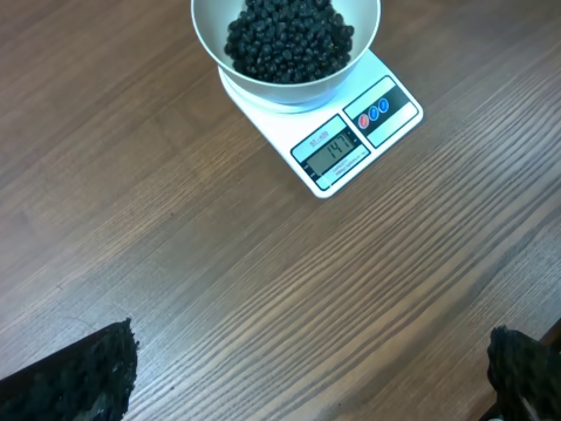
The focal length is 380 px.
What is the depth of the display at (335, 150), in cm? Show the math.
True span ~ 5.2 cm
Edges: (312, 169), (350, 138)
Span in the image = sqrt((350 - 312)**2 + (169 - 138)**2) = 49 px
Distance = focal length * true span / span in the image = 380 * 5.2 / 49 = 40.3 cm
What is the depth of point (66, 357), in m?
0.072
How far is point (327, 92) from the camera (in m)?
0.366
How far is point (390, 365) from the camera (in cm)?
37.3
